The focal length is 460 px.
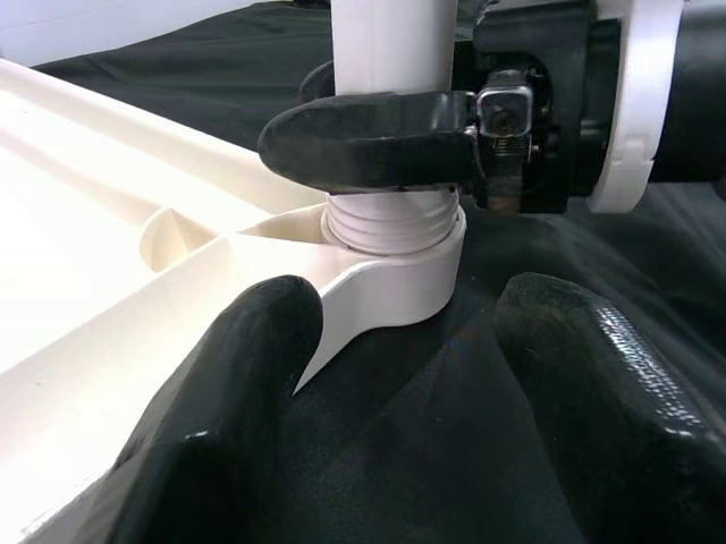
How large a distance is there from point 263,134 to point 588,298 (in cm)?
8.9

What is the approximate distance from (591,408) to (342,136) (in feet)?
0.26

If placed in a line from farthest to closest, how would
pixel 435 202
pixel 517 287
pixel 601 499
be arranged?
pixel 435 202 > pixel 517 287 > pixel 601 499

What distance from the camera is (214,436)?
5.6cm

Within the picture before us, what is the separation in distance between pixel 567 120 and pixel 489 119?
0.060ft

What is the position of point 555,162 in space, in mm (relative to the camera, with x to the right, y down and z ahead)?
(45, -26, 111)

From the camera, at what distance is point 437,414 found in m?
0.14

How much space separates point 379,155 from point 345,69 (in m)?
0.03

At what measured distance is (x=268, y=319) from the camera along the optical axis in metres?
0.08

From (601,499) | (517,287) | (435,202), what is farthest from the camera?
(435,202)

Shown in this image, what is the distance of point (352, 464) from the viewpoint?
5.09 inches

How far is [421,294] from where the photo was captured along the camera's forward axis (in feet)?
0.52

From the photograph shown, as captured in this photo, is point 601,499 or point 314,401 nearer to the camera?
point 601,499

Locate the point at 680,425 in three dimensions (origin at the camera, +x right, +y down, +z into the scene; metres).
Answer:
(0.038, 0.019, 0.056)

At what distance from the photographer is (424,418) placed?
0.451 feet

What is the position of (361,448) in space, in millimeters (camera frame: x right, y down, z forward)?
(-2, 51, 132)

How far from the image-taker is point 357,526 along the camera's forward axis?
0.378ft

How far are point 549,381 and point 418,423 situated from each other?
6.5 centimetres

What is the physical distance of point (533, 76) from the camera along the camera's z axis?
0.347ft

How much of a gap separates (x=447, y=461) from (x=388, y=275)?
0.06 meters

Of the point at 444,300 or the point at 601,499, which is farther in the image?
the point at 444,300

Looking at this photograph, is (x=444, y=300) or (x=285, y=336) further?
(x=444, y=300)

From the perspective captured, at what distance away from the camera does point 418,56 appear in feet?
0.38
